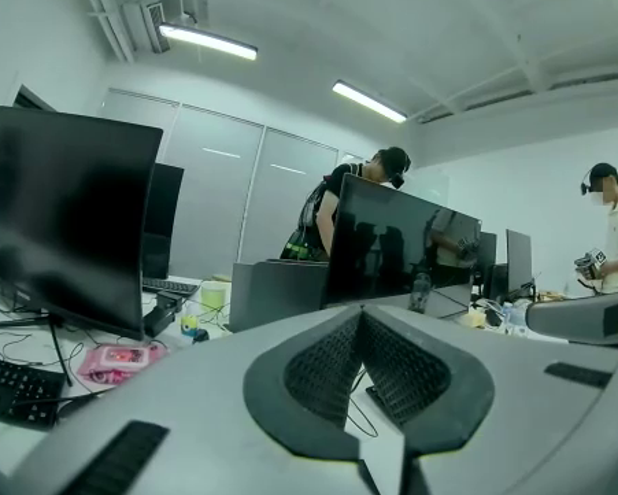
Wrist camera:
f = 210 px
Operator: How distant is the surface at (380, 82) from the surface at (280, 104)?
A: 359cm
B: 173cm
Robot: B
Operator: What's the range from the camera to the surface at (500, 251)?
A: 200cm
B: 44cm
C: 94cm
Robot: A
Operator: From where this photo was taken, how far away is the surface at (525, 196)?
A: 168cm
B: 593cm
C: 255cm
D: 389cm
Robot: A
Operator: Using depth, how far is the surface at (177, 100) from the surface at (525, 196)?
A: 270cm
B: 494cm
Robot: B
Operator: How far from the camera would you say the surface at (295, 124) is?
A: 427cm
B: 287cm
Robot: B
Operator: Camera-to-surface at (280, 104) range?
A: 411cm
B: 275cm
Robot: B
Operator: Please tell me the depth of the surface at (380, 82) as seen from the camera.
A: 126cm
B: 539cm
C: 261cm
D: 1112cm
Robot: C
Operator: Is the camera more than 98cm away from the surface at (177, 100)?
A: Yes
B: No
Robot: A
